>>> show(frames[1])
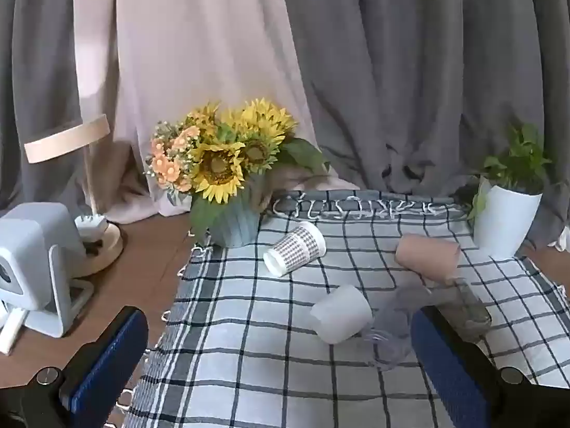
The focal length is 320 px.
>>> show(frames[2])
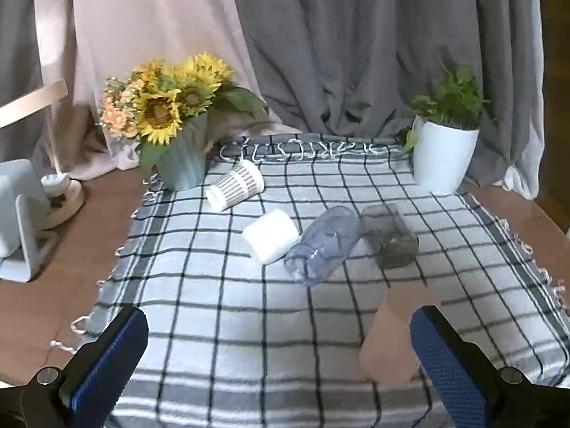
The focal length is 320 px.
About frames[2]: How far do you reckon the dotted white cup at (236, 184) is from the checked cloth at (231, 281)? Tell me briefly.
Somewhere around 20 centimeters.
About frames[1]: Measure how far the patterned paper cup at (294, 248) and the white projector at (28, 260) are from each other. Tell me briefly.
Looks like 42 centimeters.
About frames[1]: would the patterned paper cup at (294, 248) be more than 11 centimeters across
No
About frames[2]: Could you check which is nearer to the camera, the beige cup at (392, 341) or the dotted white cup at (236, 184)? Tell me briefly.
The beige cup is in front.
